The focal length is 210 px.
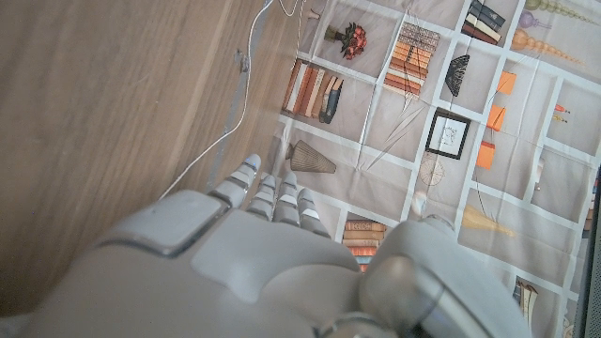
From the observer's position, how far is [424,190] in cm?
54.8

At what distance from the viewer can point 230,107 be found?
25.8cm

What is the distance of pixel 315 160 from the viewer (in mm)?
547

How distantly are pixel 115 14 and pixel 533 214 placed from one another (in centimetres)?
84.1

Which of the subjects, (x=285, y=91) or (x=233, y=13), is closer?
(x=233, y=13)

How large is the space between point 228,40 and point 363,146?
0.42 meters

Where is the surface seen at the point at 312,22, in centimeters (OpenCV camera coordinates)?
(2.2, -38.8, 56.9)

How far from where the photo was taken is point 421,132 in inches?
21.89

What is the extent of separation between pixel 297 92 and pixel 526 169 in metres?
0.64

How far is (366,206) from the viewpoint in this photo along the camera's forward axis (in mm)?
545

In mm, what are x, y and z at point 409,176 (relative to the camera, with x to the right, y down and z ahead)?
(278, 2, 550)

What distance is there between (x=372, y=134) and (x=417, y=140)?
0.395 feet

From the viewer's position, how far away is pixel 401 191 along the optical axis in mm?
548

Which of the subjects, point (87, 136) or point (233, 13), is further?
point (233, 13)

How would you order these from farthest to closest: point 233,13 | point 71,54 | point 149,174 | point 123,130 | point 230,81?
point 230,81 > point 233,13 > point 149,174 > point 123,130 > point 71,54

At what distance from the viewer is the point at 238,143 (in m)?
0.32

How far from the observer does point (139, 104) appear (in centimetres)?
13.3

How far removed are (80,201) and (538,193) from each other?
2.809ft

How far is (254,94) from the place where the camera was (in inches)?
12.98

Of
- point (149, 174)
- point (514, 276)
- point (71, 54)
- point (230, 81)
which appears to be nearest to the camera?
point (71, 54)

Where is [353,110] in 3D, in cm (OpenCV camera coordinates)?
(13.2, -16.3, 55.8)

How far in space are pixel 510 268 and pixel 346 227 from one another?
436 millimetres

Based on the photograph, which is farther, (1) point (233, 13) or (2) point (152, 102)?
(1) point (233, 13)
